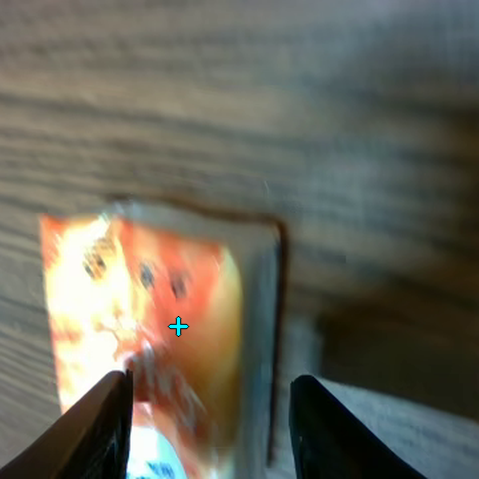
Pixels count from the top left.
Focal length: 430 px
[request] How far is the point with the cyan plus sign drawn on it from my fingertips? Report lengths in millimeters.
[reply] 17 mm
